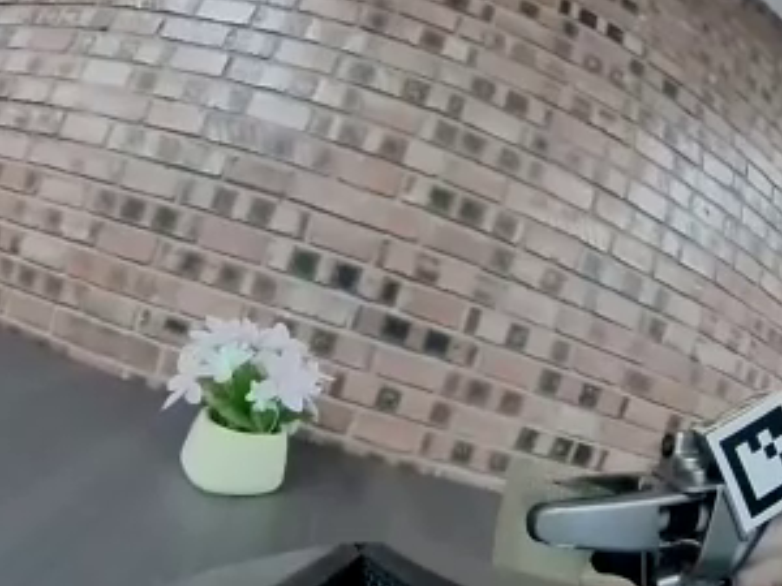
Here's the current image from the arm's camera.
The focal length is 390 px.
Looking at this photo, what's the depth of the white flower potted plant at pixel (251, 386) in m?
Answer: 0.398 meters
